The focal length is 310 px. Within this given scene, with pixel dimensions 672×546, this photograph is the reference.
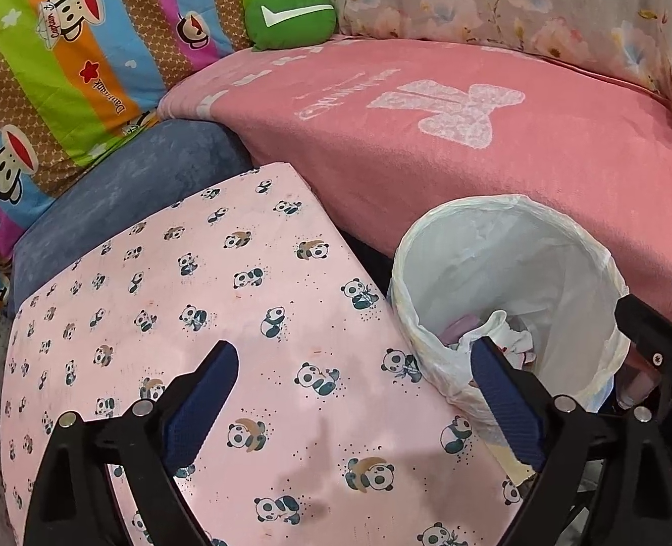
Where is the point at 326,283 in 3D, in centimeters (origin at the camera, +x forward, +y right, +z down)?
(30.2, -0.9, 1.0)

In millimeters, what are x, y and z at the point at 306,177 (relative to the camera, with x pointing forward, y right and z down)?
(563, -57, -179)

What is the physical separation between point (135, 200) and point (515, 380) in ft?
2.380

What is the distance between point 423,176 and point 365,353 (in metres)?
0.247

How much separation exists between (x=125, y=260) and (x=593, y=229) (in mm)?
610

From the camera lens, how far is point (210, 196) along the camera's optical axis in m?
0.443

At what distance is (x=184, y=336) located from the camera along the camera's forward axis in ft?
0.948

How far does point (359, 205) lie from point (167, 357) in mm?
370

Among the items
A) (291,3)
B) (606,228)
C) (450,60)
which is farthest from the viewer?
(291,3)

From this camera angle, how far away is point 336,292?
29.4 centimetres

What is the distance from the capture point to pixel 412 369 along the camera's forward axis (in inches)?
9.19

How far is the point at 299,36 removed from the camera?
0.890 m

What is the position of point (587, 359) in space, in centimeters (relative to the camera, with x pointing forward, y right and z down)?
(24.3, 26.7, 9.8)

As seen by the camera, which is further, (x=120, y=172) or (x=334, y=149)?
(x=120, y=172)

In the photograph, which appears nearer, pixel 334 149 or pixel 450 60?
pixel 334 149

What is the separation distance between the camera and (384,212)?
0.473 meters

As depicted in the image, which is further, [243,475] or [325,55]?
[325,55]

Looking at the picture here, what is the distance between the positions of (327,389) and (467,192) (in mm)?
278

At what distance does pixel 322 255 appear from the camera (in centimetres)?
32.7

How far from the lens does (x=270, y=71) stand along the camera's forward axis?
704 millimetres

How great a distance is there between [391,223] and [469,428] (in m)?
0.342

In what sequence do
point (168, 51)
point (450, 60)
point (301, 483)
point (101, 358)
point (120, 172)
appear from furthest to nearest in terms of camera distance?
point (168, 51) > point (120, 172) > point (450, 60) > point (101, 358) > point (301, 483)

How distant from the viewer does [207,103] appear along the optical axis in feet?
2.181
